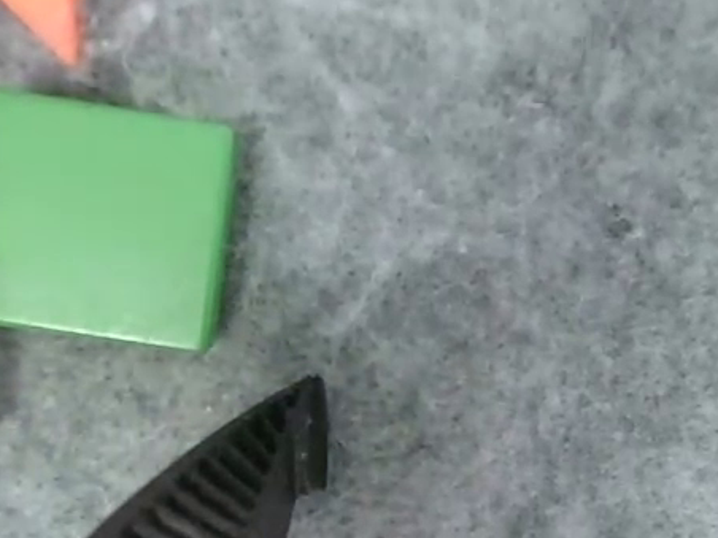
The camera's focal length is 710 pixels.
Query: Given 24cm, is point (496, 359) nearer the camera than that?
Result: Yes
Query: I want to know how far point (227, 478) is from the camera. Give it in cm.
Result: 9.6cm
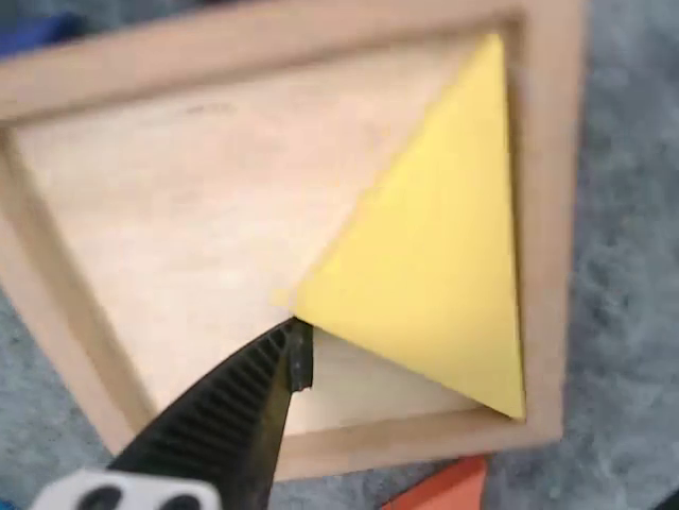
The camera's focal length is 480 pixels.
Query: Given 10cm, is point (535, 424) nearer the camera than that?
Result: No
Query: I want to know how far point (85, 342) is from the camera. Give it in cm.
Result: 12.3cm
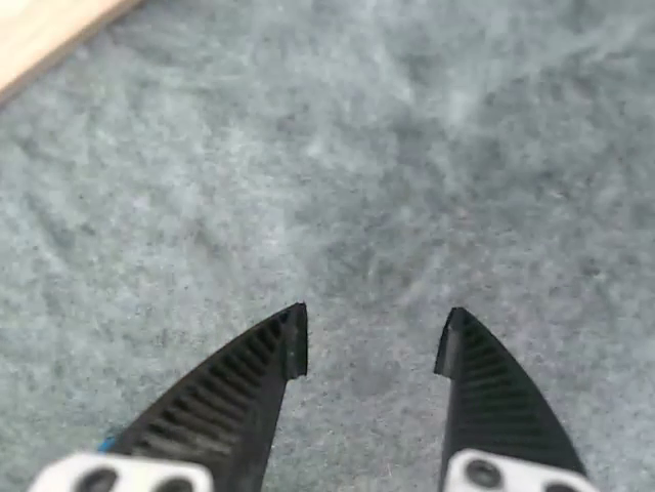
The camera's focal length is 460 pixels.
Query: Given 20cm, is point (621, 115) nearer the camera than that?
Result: Yes
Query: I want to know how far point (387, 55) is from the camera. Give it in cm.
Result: 11.3cm
